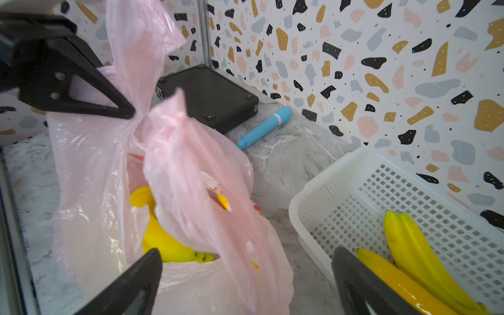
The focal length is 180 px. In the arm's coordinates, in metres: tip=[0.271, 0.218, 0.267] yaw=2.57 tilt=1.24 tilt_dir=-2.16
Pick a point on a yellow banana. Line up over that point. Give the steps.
Yellow banana: at (408, 289)
Where the gripper would land: (239, 312)
Error right in the image ≈ 0.212 m
Error up in the image ≈ 0.016 m
Image right, in the arm's axes = (cos(yaw), sin(yaw)) = (cos(2.57), sin(2.57)) = (-0.841, 0.541)
Image up, in the arm's axes = (-sin(yaw), cos(yaw)) = (-0.541, -0.841)
Move = error right × image right + error up × image up = 0.212 × (-0.841, 0.541) + 0.016 × (-0.541, -0.841) = (-0.187, 0.101) m
New position = tip + move = (0.271, 0.218) + (-0.187, 0.101) = (0.084, 0.319) m
Length of the move = √((-0.187)² + 0.101²) = 0.213 m
Lined up before the move (within 0.02 m)? 0.213 ≥ 0.02, so no
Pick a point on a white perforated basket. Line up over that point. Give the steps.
White perforated basket: at (340, 206)
Where the gripper would land: (239, 312)
Error right in the image ≈ 0.217 m
Error up in the image ≈ 0.174 m
Image right, in the arm's axes = (cos(yaw), sin(yaw)) = (cos(2.57), sin(2.57)) = (-0.841, 0.541)
Image up, in the arm's axes = (-sin(yaw), cos(yaw)) = (-0.541, -0.841)
Move = error right × image right + error up × image up = 0.217 × (-0.841, 0.541) + 0.174 × (-0.541, -0.841) = (-0.277, -0.029) m
New position = tip + move = (0.271, 0.218) + (-0.277, -0.029) = (-0.006, 0.189) m
Length of the move = √((-0.277)² + (-0.029)²) = 0.279 m
Lined up before the move (within 0.02 m)? 0.279 ≥ 0.02, so no
